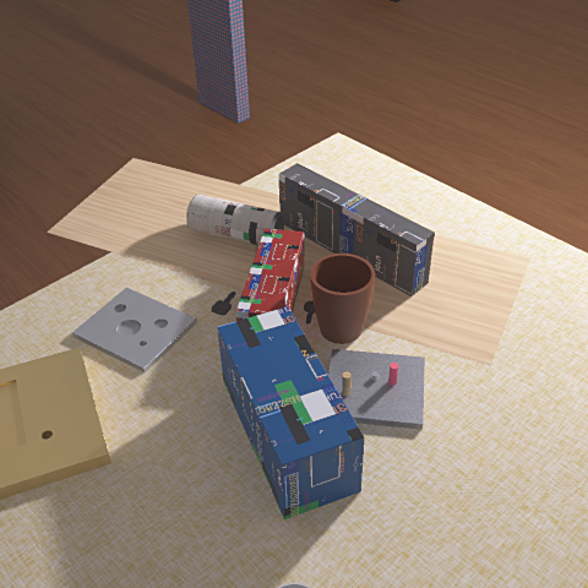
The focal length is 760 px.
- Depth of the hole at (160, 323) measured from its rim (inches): 0.2
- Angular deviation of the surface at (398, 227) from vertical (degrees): 89
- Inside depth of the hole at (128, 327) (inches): 0.2
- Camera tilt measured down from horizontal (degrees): 42
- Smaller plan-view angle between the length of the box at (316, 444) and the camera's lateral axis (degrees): 68
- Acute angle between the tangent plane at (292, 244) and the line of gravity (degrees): 89
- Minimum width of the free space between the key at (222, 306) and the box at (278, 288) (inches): 1.1
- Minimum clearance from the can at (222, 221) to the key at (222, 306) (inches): 3.6
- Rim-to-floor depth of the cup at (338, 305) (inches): 3.5
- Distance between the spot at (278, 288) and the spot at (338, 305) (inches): 3.3
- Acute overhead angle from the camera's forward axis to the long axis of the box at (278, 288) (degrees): 11
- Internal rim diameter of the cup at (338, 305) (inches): 2.7
